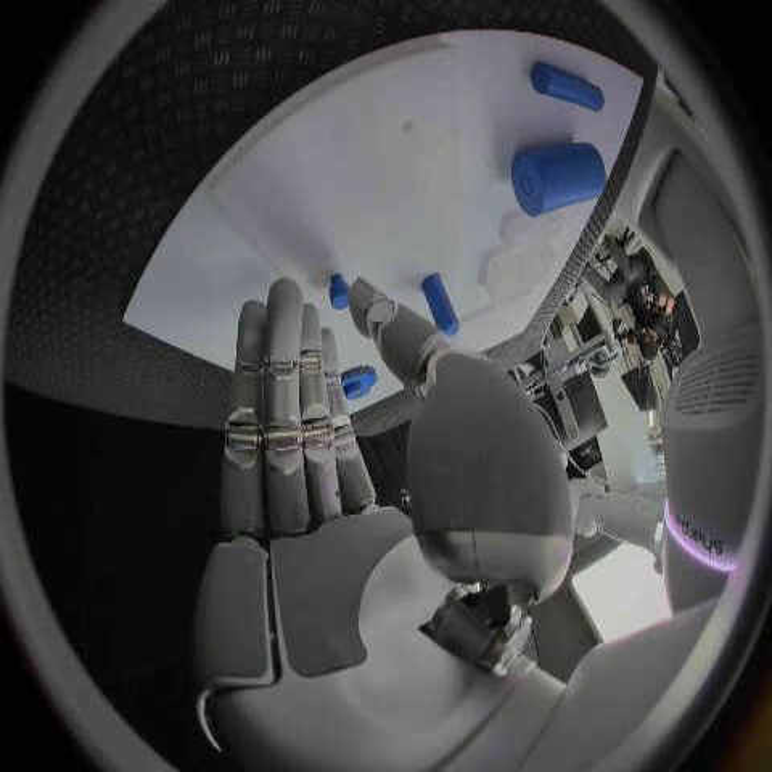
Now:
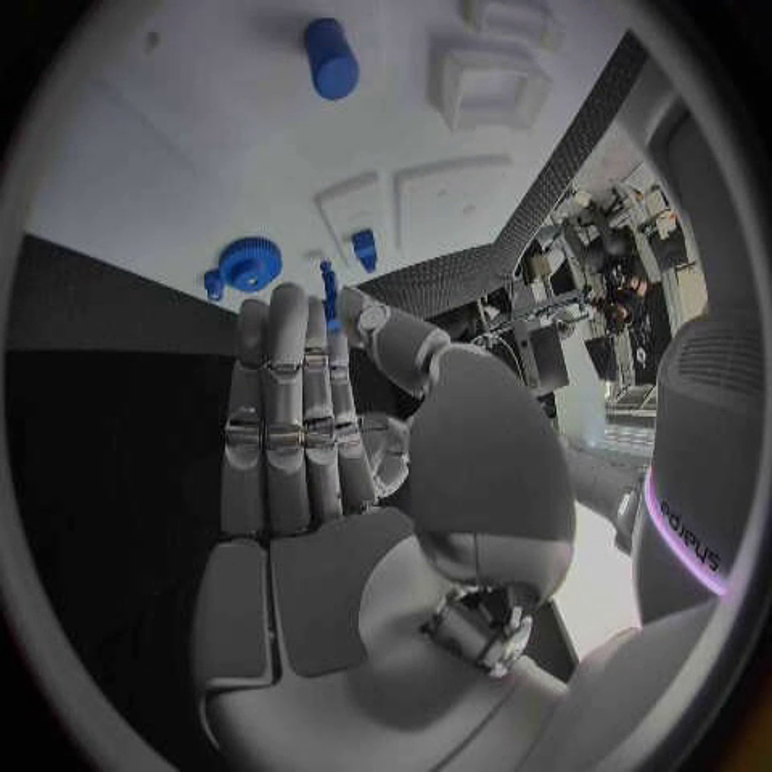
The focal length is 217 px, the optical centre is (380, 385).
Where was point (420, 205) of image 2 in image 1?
[470, 329]
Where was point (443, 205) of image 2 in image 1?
[485, 324]
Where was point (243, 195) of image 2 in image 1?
[364, 342]
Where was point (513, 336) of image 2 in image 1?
[549, 390]
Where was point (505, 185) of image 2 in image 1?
[528, 300]
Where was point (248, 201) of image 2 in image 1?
[365, 345]
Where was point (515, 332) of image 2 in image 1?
[550, 385]
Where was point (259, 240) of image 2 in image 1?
[365, 365]
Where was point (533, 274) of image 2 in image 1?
[560, 324]
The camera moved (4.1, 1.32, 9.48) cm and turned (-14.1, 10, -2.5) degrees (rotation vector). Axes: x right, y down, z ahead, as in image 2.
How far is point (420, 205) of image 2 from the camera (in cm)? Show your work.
Same point in image 1: (470, 329)
Lens distortion: too large to triangulate
Depth by eye ≈ 17.9 cm
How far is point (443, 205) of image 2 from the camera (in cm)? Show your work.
Same point in image 1: (485, 324)
Lens distortion: too large to triangulate
Depth by eye ≈ 18.6 cm
